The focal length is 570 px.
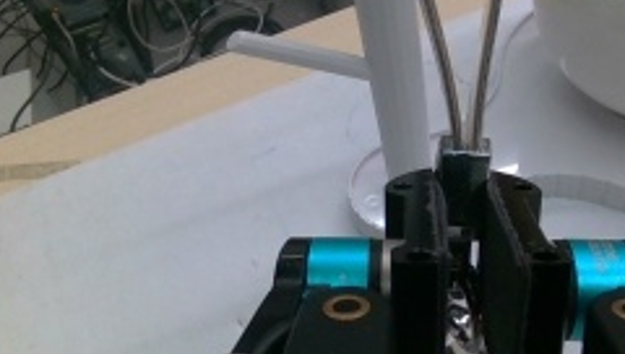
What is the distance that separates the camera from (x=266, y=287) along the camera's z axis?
246 millimetres

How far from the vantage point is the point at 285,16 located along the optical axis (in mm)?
1546

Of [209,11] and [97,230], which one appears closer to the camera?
[97,230]

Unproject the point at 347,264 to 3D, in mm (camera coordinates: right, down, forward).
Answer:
(5, 13, 84)

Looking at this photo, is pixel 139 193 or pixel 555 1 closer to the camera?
pixel 555 1

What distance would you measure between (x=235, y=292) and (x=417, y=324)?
18.0 centimetres

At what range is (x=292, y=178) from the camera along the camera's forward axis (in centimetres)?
28.4

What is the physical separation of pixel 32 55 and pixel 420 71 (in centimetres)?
161.2

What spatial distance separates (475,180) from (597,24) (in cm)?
13.4

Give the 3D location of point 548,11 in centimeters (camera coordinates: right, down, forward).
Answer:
(9.9, -7.0, 22.7)

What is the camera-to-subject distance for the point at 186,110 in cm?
35.8

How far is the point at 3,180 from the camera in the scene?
0.348 m

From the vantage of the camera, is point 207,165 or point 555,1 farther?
point 207,165

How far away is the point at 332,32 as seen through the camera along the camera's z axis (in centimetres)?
39.0

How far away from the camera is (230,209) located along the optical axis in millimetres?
279

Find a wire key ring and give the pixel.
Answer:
(464,48)

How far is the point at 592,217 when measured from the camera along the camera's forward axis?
23.2cm

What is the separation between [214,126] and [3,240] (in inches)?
4.48
